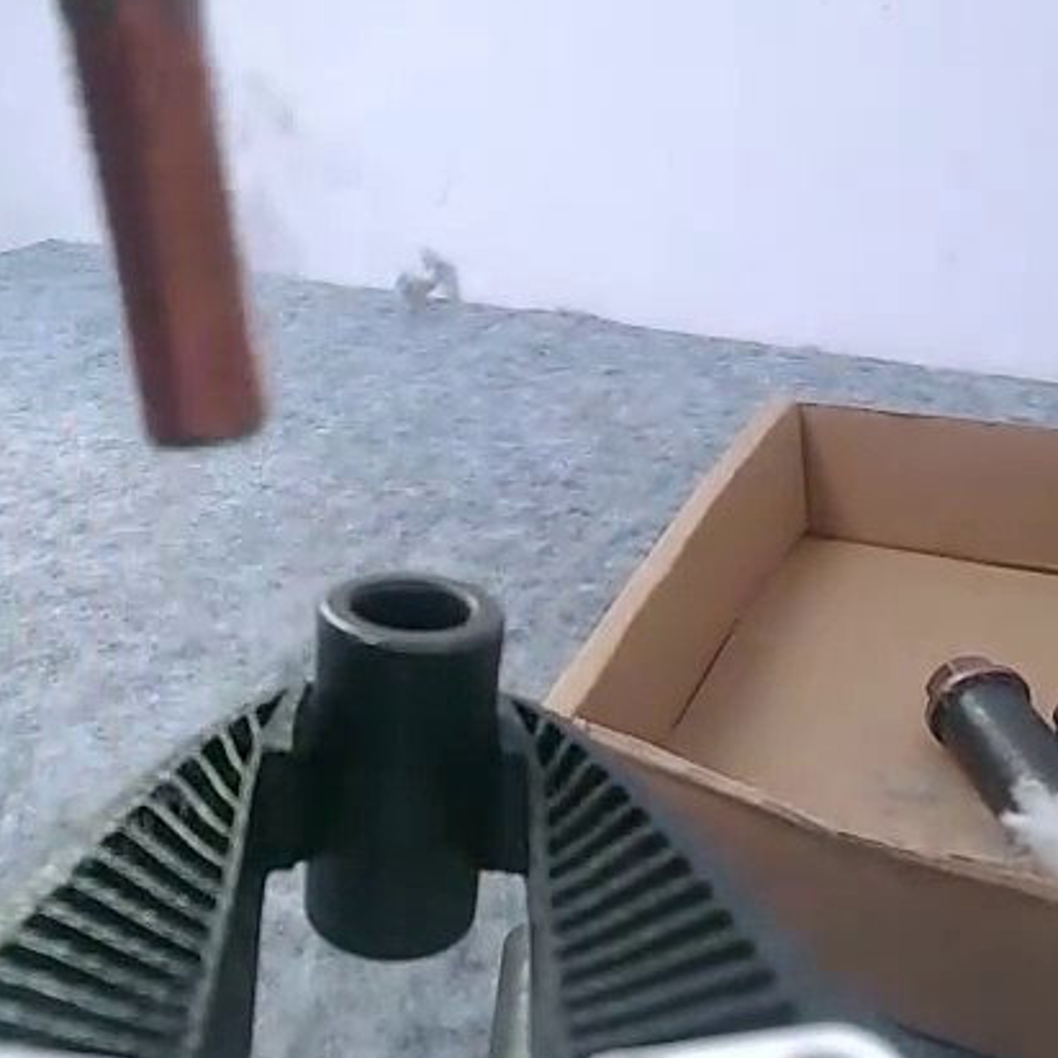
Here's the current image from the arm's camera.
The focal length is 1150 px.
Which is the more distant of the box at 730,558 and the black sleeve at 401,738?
It's the box.
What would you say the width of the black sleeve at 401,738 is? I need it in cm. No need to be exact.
2 cm wide.
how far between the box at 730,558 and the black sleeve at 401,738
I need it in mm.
I get 178 mm.
